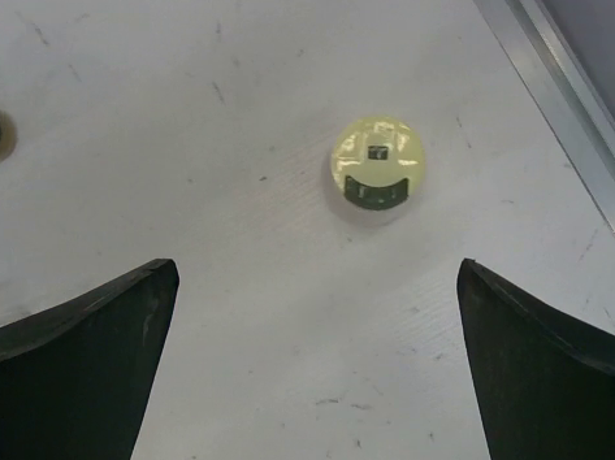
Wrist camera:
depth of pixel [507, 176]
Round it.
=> 35 cm
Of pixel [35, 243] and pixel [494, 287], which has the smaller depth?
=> pixel [494, 287]
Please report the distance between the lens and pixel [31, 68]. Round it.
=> 37 cm
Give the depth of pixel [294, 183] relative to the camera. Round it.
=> 36 cm
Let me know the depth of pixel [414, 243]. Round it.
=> 35 cm
